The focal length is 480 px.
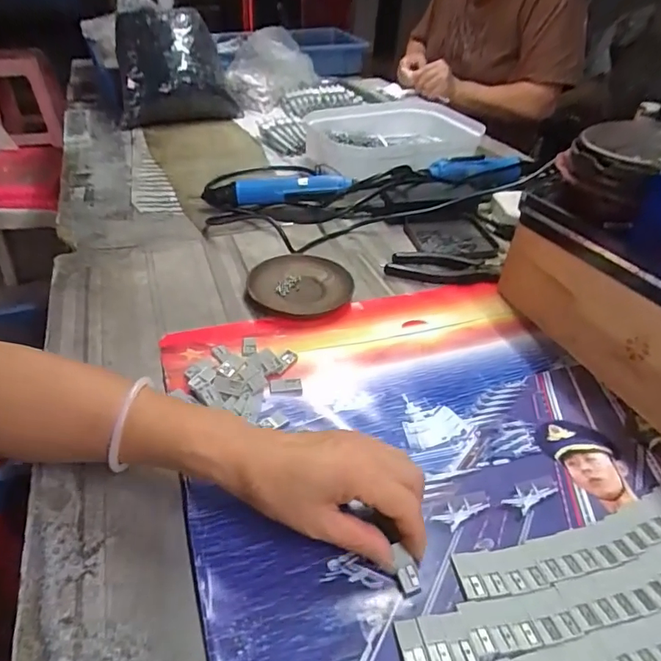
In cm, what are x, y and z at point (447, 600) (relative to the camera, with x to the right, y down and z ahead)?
(7.1, 16.5, 29.6)

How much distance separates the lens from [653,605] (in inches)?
11.98

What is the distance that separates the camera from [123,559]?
11.68 inches

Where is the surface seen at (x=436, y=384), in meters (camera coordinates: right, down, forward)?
(0.096, 0.050, 0.445)

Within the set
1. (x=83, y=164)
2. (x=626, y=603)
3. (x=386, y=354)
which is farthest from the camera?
(x=83, y=164)

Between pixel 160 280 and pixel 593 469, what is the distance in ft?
1.522

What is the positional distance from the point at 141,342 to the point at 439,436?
0.297 m

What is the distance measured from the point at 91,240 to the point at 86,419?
389 mm

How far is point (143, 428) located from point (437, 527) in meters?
0.211

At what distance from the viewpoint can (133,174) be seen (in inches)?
31.25

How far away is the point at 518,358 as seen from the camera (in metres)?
0.479

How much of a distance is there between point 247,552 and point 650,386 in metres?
0.356

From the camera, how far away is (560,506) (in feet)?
1.169

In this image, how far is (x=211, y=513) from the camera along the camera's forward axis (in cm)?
32.3

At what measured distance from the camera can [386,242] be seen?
2.175ft

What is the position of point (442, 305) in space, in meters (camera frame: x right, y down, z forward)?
(0.123, -0.028, 0.543)

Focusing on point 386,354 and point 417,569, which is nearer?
point 417,569

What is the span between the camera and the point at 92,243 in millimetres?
603

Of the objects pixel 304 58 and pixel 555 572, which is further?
pixel 304 58

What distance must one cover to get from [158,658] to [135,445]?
120 mm

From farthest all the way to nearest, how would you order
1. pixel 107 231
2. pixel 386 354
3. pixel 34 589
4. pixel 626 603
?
pixel 107 231 → pixel 386 354 → pixel 626 603 → pixel 34 589

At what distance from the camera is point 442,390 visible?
0.439 metres

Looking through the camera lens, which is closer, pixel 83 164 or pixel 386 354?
pixel 386 354
